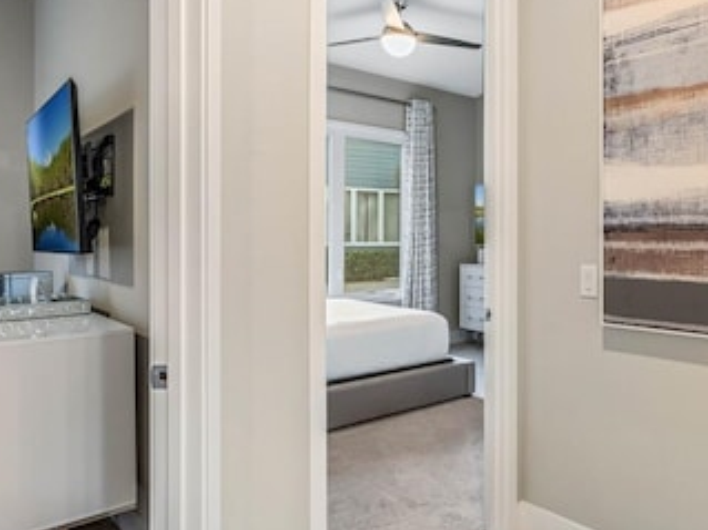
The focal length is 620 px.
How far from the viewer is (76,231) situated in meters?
3.03

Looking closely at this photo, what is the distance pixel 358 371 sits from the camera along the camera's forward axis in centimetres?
401

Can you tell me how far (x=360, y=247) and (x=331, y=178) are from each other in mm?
773

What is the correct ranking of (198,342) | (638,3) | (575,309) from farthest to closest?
(575,309) → (638,3) → (198,342)

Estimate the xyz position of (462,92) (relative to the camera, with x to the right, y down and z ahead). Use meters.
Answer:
(1.23, -1.92, 6.74)

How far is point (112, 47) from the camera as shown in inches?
116

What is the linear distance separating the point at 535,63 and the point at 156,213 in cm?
145

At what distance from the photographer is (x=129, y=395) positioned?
265cm

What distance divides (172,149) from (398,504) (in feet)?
6.21

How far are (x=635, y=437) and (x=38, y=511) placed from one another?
2.06m

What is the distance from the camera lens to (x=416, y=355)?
14.0ft

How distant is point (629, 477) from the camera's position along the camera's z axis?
1.97 metres

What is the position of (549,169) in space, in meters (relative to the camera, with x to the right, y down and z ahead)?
(0.73, -0.36, 2.21)

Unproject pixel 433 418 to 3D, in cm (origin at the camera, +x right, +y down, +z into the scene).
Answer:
(53, 97, 398)

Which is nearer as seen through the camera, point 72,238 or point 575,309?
point 575,309

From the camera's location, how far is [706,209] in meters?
1.66

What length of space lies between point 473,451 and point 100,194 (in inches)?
86.4

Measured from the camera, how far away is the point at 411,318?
14.0ft

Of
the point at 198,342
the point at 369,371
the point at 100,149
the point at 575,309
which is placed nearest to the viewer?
the point at 198,342

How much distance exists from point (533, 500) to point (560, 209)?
1133mm

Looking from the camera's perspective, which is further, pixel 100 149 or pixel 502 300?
pixel 100 149

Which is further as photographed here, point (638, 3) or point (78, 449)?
point (78, 449)

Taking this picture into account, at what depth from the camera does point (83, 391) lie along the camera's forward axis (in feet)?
8.31
